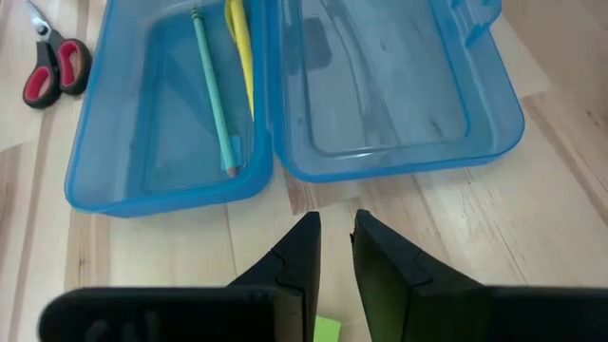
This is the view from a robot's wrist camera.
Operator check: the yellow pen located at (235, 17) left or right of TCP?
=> Hmm, left.
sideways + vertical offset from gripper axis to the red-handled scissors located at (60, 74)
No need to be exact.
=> The gripper should go 25 centimeters to the left and 4 centimeters up.
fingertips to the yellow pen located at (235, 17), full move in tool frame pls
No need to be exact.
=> The TCP reaches the yellow pen located at (235, 17) after a tool-frame translation of 7 centimeters to the left, 9 centimeters up and 19 centimeters forward.
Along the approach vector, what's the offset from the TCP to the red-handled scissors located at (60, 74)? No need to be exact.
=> 21 centimeters in the pointing direction.
